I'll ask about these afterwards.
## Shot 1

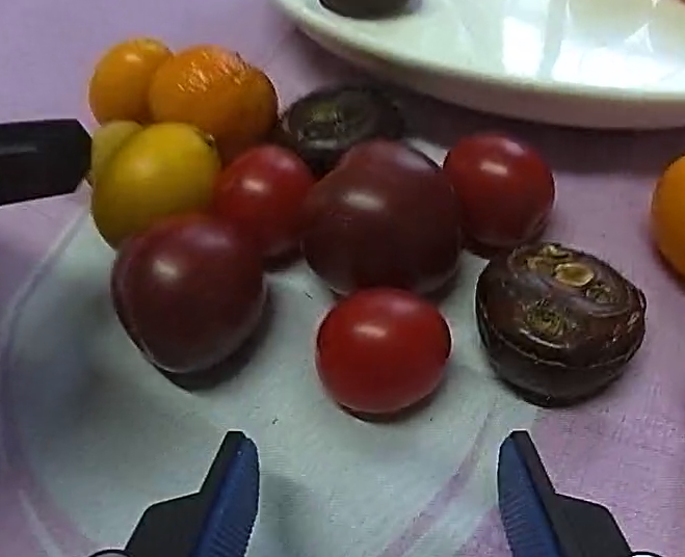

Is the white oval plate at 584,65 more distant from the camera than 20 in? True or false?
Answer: false
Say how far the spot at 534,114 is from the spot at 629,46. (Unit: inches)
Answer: approx. 3.5 in
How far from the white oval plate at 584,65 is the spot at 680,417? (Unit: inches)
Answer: approx. 5.7 in
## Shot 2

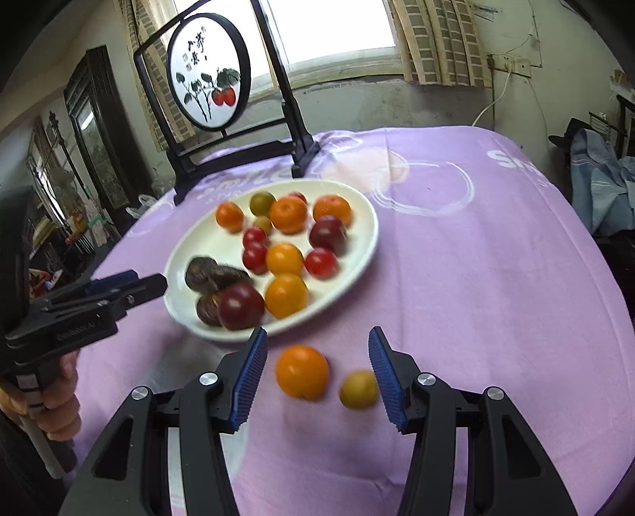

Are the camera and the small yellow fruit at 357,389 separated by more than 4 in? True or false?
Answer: true
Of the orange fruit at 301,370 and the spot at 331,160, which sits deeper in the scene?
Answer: the spot at 331,160
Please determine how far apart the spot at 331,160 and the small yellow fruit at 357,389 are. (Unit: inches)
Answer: approx. 15.8 in
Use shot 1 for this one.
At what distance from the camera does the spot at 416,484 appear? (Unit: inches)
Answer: approx. 5.4 in
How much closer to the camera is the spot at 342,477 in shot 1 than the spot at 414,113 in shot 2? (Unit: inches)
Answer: 26.7 in
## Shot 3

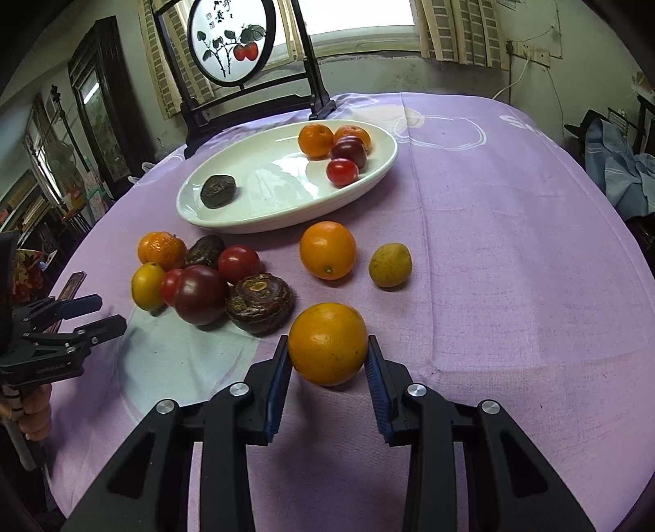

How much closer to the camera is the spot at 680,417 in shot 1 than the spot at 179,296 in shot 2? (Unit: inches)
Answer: 4.1 in
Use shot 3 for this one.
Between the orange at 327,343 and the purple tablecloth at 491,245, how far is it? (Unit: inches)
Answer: approx. 5.6 in
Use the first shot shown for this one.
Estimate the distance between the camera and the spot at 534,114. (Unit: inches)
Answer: approx. 7.3 in
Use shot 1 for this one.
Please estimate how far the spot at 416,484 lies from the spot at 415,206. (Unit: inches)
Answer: approx. 2.5 in
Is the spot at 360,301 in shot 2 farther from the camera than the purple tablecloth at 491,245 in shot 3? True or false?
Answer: true
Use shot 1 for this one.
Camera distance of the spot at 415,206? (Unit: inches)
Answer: approx. 5.9 in
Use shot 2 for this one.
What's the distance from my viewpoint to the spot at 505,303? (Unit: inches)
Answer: approx. 6.3 in
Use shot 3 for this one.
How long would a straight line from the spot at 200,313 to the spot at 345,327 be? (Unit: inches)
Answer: approx. 4.1 in
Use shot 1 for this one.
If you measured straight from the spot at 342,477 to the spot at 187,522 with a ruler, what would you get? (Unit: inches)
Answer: approx. 2.2 in
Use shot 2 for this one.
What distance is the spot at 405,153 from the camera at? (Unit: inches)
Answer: approx. 14.6 in
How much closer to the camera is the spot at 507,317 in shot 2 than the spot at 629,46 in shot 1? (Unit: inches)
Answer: 3.2 in
